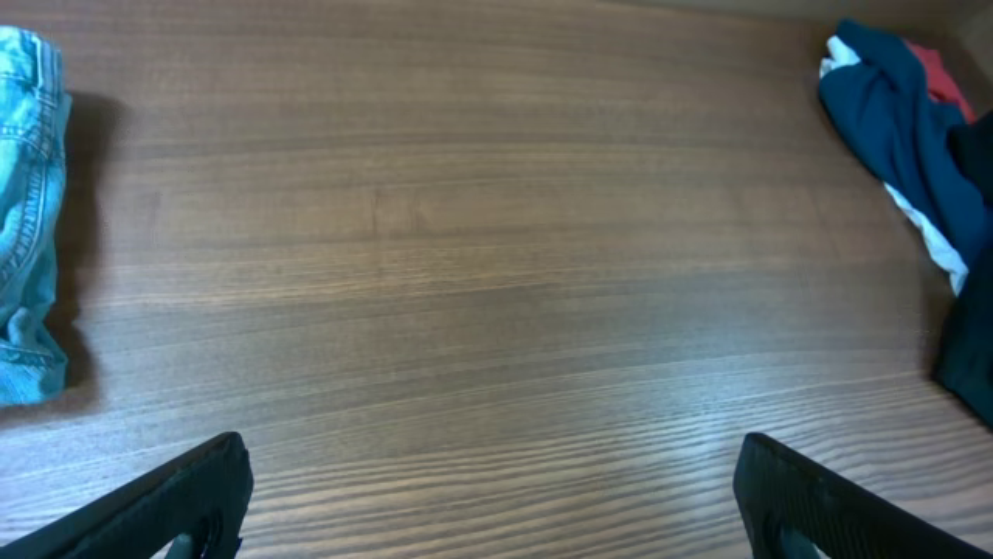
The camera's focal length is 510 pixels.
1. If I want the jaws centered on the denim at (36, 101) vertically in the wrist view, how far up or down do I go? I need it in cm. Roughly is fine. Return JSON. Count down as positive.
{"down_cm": -3}
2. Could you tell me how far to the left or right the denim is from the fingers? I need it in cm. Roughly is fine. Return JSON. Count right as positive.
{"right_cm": -31}
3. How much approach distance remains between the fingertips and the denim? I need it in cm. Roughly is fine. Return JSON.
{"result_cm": 28}
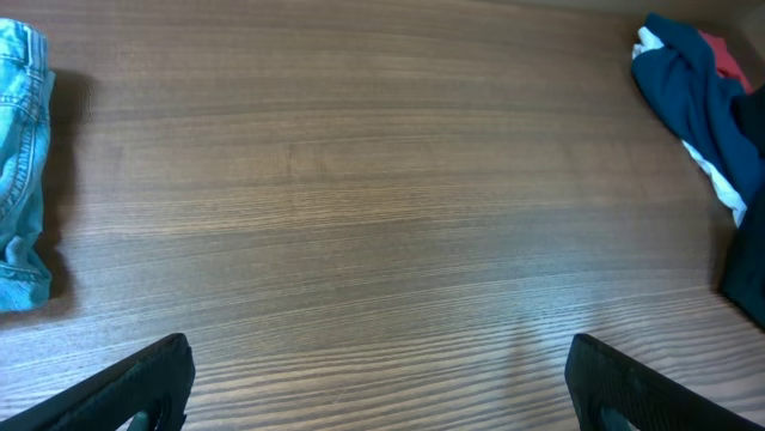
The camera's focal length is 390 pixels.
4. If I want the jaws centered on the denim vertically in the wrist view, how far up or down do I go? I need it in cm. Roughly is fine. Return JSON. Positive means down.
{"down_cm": -3}
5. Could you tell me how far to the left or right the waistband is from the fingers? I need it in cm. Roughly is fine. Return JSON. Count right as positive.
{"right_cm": -32}
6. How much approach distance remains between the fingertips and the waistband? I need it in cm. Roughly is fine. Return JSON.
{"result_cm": 30}
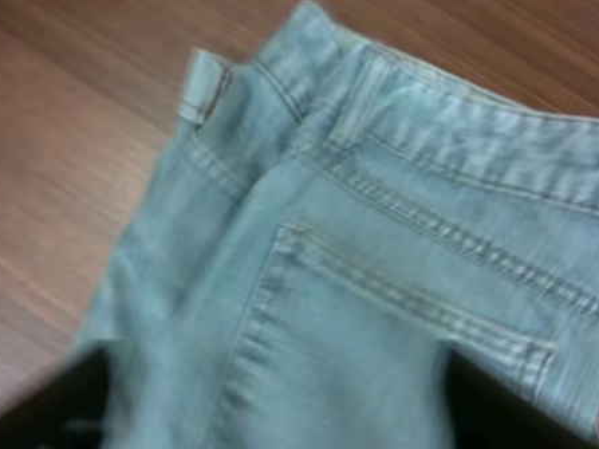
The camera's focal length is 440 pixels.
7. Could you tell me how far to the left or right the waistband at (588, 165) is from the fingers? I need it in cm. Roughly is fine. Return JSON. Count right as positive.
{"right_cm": 18}
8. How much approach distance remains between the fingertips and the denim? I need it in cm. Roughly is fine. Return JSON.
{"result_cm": 13}
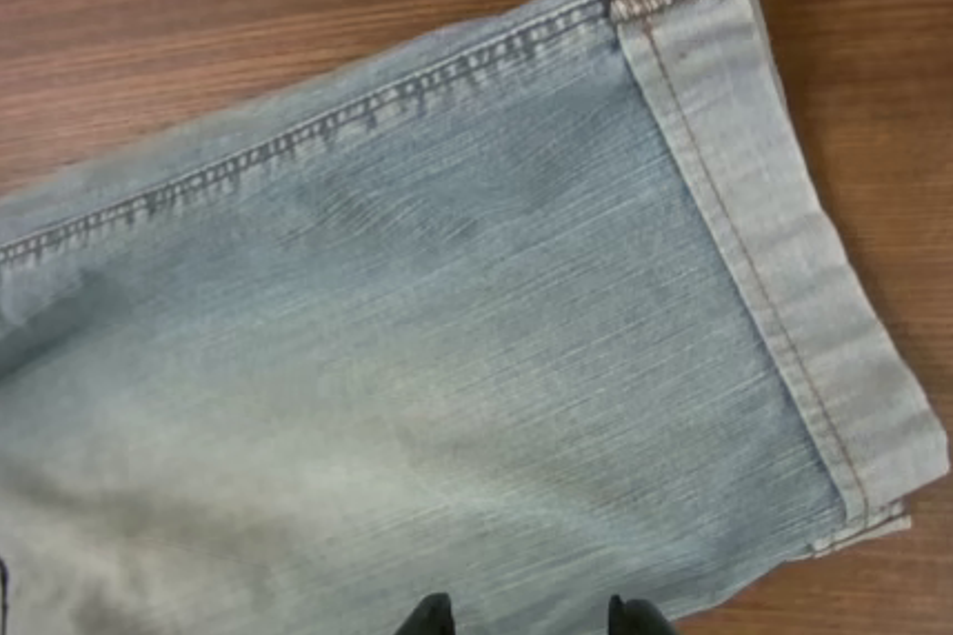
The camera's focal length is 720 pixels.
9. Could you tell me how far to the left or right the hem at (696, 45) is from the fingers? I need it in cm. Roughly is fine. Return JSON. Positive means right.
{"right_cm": 5}
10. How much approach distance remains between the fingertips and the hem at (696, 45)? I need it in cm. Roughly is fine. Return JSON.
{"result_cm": 18}
